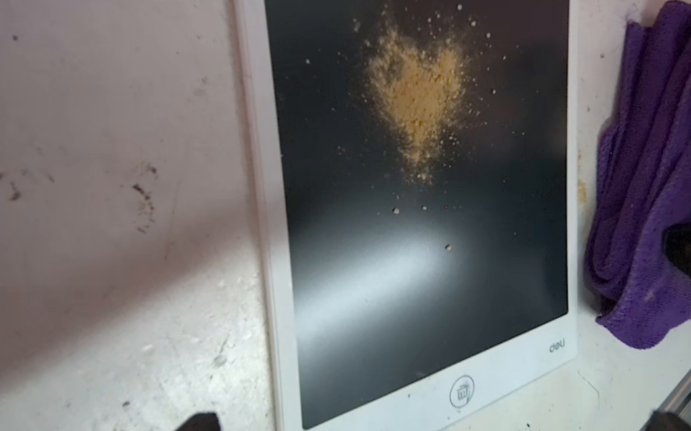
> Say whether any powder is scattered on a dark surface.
Yes, there is.
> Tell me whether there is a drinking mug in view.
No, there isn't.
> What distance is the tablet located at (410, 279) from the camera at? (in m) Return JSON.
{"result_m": 0.175}
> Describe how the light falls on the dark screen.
A bright, blurry glare reflects off the lower part of the screen.
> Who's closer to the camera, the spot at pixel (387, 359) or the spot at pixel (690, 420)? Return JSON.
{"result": "spot at pixel (387, 359)"}
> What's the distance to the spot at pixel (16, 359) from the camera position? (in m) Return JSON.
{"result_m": 0.131}
